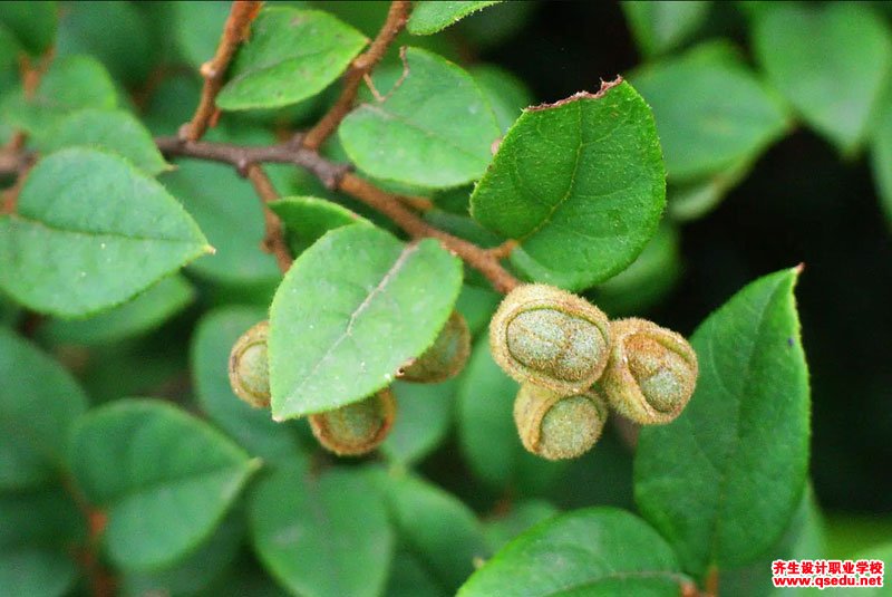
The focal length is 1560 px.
Q: Tell me if the young leaf @ (733, 434) is nearer to the camera than 0.05 m. Reply YES or NO.
A: NO
Q: How far away does the fuzzy seed capsule @ (550, 338) sit from the point where this was shot? No need to be exact.
A: 0.10 m
Q: Who's farther from the camera here, the spot at pixel (36, 451) or the spot at pixel (587, 338)?
A: The spot at pixel (36, 451)
Q: Find the depth of the spot at pixel (650, 496). No need to be exact.
A: 0.11 m
Q: The fuzzy seed capsule @ (550, 338) is how far from the spot at pixel (650, 496)? No need to be exact.
A: 0.02 m
Q: Depth reading at the spot at pixel (414, 64)? No need to be exact.
A: 0.11 m
Q: What's the spatial distance between the spot at pixel (414, 64) and the young leaf @ (733, 434)? No need to be exact.
A: 0.03 m
